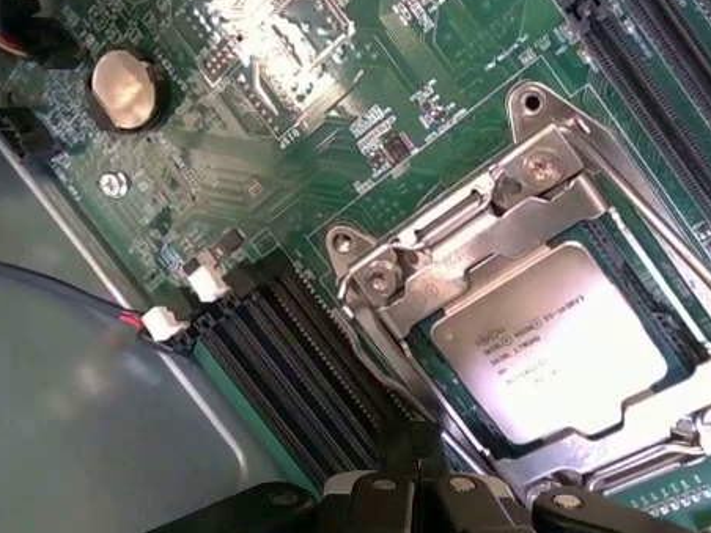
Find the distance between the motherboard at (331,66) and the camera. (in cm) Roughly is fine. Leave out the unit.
15
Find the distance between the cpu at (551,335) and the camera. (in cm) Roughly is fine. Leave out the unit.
14
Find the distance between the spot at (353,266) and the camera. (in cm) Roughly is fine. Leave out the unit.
16
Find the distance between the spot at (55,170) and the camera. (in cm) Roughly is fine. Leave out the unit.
18
